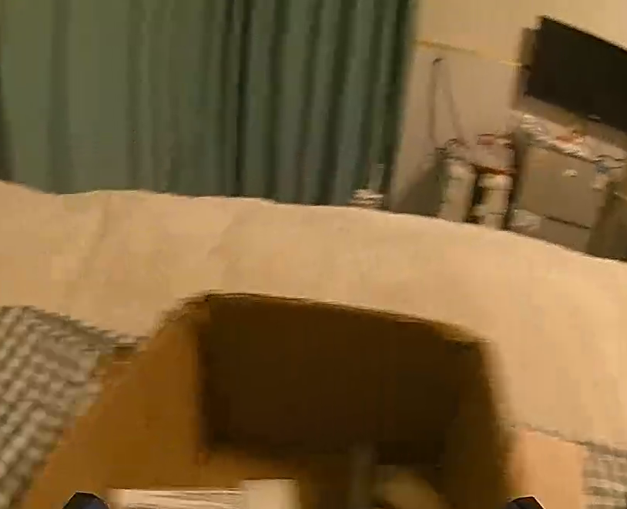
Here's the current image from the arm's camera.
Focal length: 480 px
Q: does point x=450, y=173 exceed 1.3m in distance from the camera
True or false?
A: True.
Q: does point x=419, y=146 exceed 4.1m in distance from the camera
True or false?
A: False.
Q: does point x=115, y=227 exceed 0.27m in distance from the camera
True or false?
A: True.
